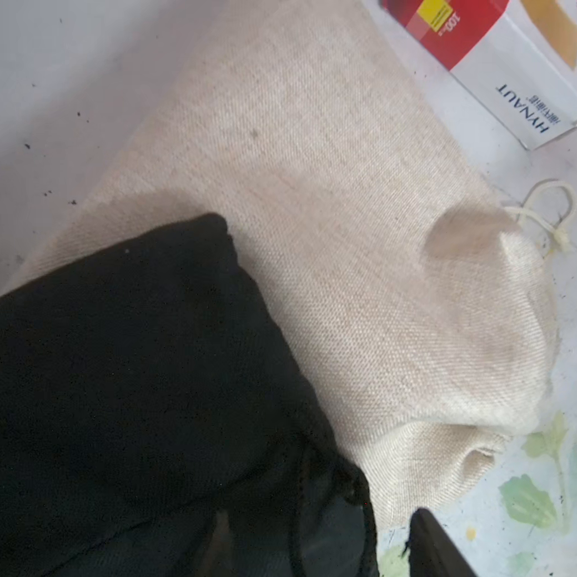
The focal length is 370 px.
- If this image were shown on a transparent display and viewed from its back, is the drawstring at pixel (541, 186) to the left or right of the plain beige pouch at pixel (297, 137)?
a: right
b: left
- b
- In a camera frame with z pointing forward, is the z-offset from the plain beige pouch to the drawstring positive or negative?
a: negative
b: positive
- b
- If the photo were cut along a vertical line running between the drawstring and the plain beige pouch, which piece would hold the plain beige pouch, the left or right one?
a: left
b: right
- a
